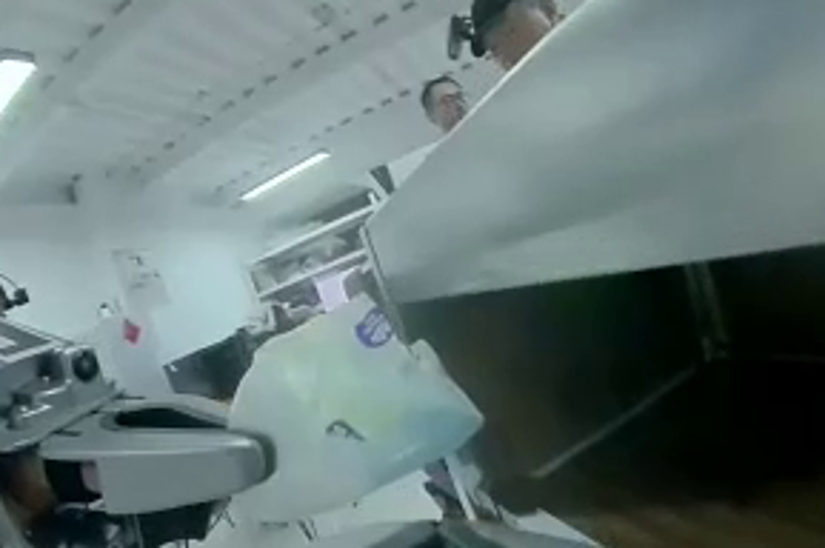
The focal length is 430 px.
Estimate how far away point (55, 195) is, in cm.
315.3
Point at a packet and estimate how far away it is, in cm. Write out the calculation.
Pixel: (355, 406)
Opposite edges: (292, 330), (372, 495)
Size in the image = √((372 - 292)² + (495 - 330)²) = 183 px
Actual size ≈ 8.7 cm
Distance from the camera = focal length · actual size / size in the image = 430 · 8.7 / 183 = 20.4 cm
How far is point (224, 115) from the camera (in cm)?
353.8
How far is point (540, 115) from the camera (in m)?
0.130
